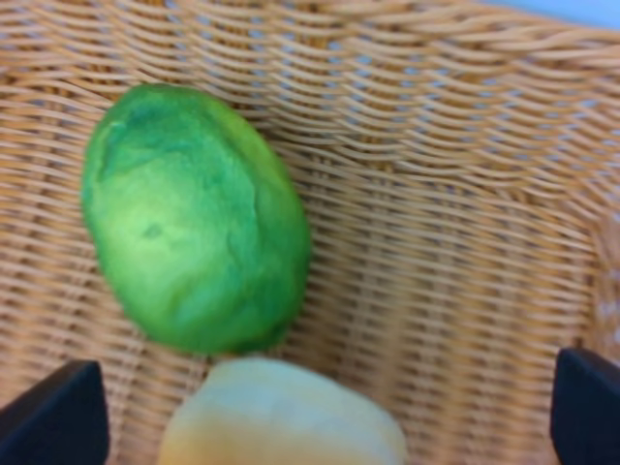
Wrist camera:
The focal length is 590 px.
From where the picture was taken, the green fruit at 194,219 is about 17 cm away.
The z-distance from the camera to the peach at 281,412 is 16 cm.
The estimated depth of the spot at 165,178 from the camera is 17 cm.
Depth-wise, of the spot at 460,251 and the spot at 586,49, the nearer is the spot at 586,49.
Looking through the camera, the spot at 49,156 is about 23 cm away.
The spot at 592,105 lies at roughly 20 cm from the camera.
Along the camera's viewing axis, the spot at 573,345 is 23 cm out.
